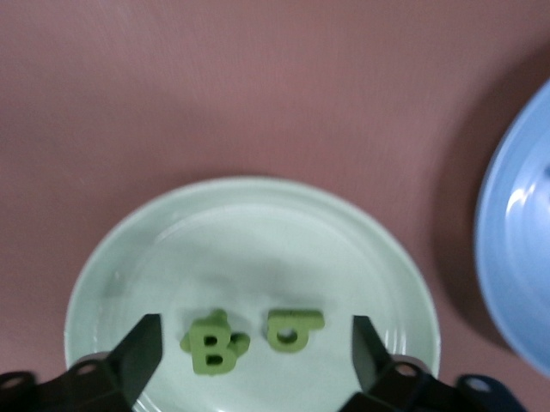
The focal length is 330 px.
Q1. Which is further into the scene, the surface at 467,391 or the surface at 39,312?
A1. the surface at 39,312

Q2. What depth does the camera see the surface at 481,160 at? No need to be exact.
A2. ~18 cm

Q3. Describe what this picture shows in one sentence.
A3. Two dark gripper fingers reach over a pale green plate holding two green letter-shaped pieces, with part of a blue dish to the right on a pinkish surface.

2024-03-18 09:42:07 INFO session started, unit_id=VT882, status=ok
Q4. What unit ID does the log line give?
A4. The unit ID in the log line is VT882.

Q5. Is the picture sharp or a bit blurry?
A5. The picture is a bit blurry.

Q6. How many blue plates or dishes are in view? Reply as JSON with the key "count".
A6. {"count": 1}

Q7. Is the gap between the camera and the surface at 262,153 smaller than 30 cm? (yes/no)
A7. yes

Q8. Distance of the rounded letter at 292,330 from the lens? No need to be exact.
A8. ~19 cm

